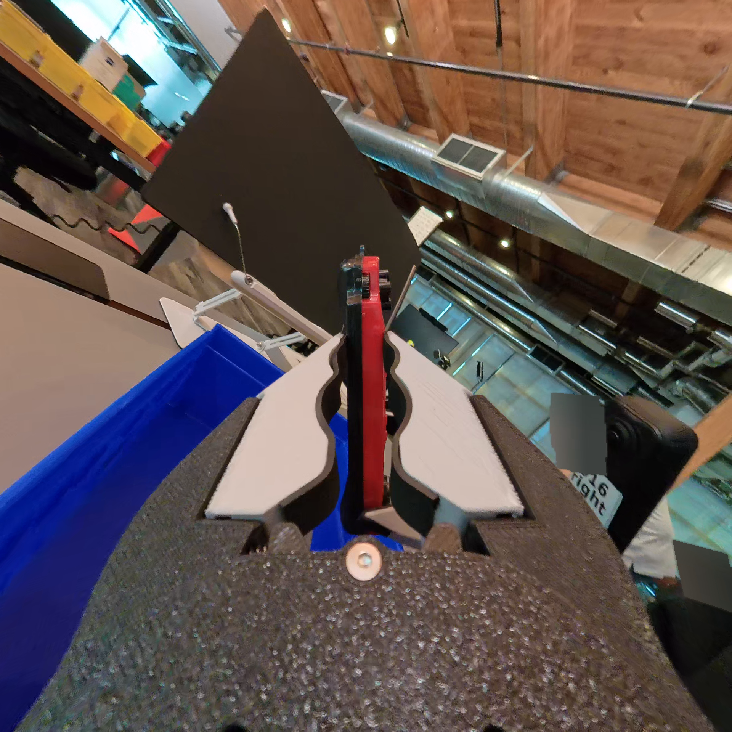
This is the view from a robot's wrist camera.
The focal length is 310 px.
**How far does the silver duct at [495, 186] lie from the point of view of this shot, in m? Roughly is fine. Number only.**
2.93

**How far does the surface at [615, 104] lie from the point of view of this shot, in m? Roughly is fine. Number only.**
2.41

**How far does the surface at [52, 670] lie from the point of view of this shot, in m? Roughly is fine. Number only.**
0.14

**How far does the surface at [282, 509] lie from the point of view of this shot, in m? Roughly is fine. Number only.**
0.06

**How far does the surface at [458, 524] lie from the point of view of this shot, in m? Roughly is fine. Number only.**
0.06

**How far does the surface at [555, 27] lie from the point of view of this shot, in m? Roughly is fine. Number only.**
2.16

